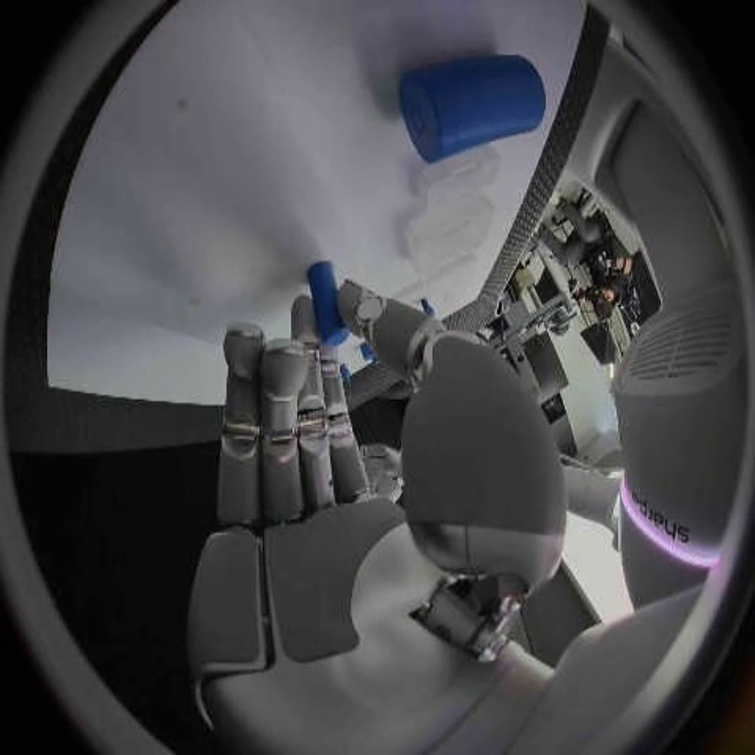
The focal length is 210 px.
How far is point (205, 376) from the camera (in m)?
0.153
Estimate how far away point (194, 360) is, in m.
0.130
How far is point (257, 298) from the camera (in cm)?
12.0
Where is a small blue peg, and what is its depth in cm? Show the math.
Location: (323, 298)
Endpoints: (317, 264), (336, 345)
Size in the image = √((336 − 317)² + (345 − 264)²) = 83 px
Real size ≈ 4.1 cm
Depth = focal length × real size / size in the image = 210 × 4.1 / 83 = 10.4 cm
